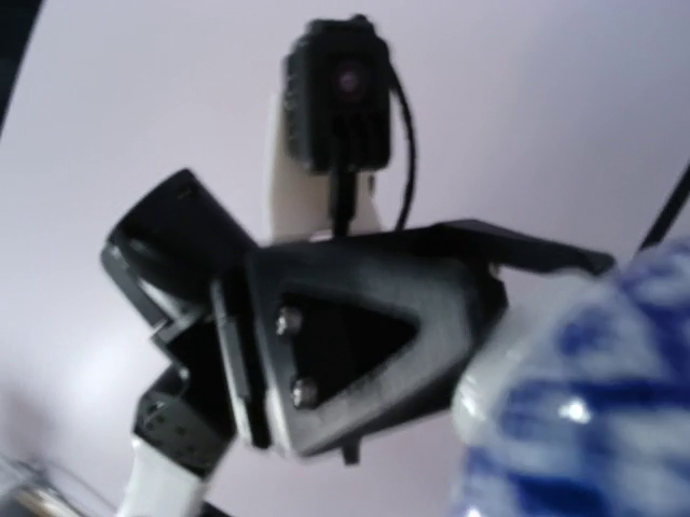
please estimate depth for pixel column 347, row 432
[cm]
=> 14.5
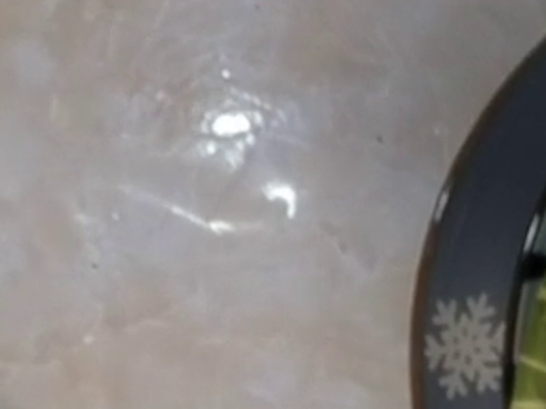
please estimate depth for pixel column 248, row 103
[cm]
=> 26.6
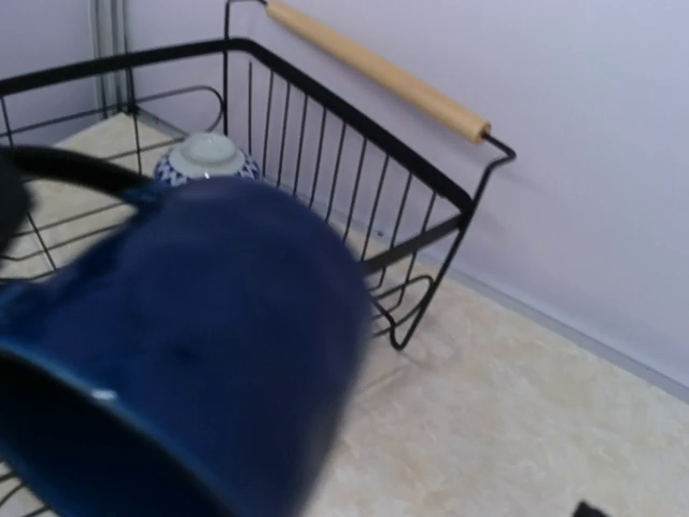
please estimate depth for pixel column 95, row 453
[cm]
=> 14.1
